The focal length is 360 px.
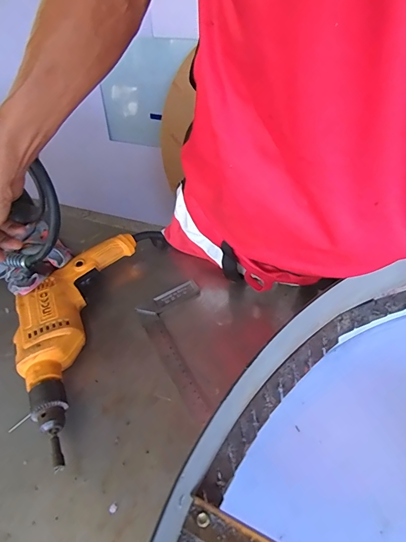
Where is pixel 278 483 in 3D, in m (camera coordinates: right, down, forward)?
(0.087, 0.246, 0.423)

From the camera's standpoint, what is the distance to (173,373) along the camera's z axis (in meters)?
0.488

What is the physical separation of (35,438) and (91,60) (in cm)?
43.7

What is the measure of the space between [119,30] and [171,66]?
1131 millimetres

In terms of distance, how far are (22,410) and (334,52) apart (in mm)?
514

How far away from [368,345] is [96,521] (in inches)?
15.62

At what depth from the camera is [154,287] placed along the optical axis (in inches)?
23.35

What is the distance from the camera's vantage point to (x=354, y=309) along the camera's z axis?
42.4 cm

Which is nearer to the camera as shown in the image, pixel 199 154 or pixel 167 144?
pixel 199 154

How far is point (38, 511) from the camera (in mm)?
401

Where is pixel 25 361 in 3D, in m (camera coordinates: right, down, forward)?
(-0.223, 0.114, 0.459)

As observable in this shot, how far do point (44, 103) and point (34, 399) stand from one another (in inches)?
13.03

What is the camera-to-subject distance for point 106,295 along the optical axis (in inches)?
22.97

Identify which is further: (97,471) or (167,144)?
(167,144)

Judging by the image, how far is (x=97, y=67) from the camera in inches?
14.92

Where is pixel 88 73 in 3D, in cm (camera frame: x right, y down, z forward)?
(-11.9, -20.4, 37.8)

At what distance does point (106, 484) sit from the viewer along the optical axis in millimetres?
411

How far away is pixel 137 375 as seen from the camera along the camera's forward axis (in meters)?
0.494

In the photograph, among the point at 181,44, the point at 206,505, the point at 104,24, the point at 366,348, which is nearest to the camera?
the point at 206,505

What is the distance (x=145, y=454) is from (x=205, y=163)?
0.335 metres

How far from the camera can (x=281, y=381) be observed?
1.257 ft

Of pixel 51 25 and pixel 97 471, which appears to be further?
pixel 97 471

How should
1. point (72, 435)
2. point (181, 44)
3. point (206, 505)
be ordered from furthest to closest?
point (181, 44)
point (72, 435)
point (206, 505)
